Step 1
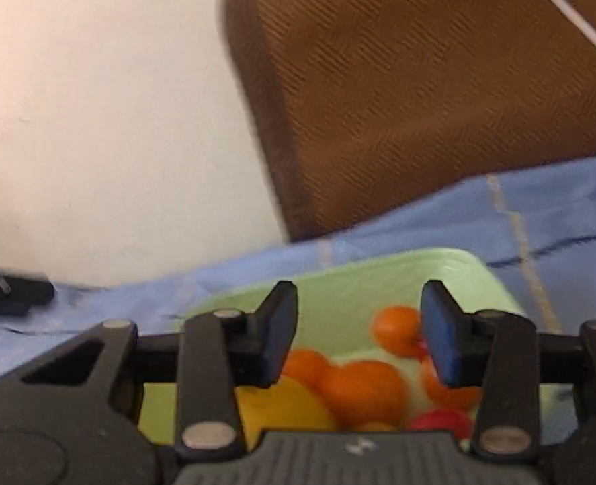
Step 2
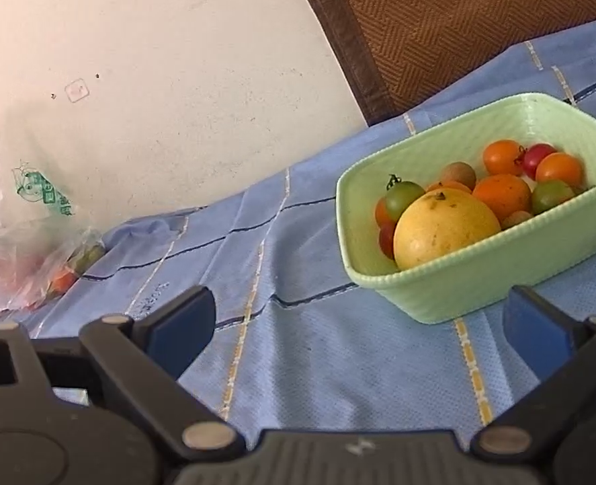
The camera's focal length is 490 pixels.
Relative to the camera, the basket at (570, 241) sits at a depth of 23.5 centimeters.
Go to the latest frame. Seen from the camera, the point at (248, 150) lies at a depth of 59.8 centimeters.
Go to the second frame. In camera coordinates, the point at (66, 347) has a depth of 8.9 centimeters.
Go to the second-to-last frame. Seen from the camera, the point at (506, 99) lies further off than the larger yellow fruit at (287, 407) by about 20.7 centimeters.
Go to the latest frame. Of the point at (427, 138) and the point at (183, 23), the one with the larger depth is the point at (183, 23).
